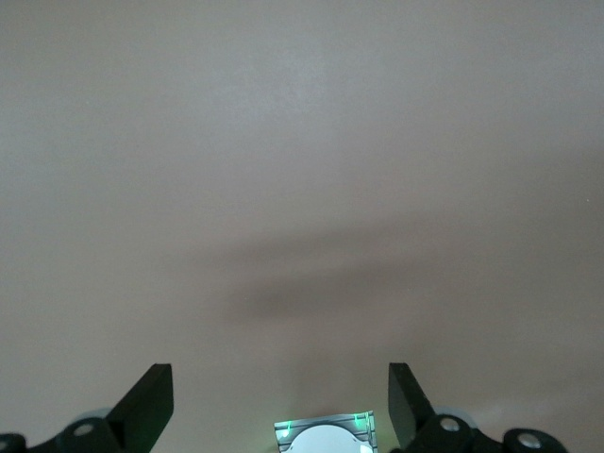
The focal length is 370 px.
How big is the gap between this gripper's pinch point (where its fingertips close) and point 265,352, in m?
0.55

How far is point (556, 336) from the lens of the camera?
68.0 cm

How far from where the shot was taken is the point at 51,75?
571mm

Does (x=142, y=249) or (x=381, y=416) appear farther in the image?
(x=381, y=416)

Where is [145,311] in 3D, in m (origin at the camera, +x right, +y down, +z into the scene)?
(-0.289, 0.148, 0.662)

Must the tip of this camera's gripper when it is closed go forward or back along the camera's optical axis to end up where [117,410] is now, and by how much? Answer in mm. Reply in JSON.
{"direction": "back", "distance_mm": 49}

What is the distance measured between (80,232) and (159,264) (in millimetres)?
143

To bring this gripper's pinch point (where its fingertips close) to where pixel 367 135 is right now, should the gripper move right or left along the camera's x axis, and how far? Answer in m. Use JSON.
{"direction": "right", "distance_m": 0.113}

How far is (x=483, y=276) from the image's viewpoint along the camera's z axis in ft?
2.14

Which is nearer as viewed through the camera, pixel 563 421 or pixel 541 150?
pixel 541 150

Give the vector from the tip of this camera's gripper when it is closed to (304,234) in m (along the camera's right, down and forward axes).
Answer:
(0.009, -0.056, 0.468)

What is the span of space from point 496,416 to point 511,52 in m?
0.67

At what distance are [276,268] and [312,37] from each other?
14.97 inches

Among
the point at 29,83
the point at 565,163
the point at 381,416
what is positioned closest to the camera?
the point at 29,83

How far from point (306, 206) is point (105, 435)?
1.748 ft

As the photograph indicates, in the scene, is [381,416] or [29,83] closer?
[29,83]

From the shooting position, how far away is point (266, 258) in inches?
25.25

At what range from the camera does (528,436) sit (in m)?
0.10

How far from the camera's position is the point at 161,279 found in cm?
64.8

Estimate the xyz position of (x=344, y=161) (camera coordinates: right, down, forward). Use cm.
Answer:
(6.6, -11.4, 60.5)

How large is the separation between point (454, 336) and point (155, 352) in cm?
55.9

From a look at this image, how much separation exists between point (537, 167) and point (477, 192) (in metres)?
0.11

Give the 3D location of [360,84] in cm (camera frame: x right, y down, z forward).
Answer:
(8.7, -23.2, 57.9)

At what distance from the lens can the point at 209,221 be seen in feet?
2.05

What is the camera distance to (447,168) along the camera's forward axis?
610 millimetres

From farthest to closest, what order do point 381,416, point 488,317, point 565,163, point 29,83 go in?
point 381,416 → point 488,317 → point 565,163 → point 29,83

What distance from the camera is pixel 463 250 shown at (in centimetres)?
64.2
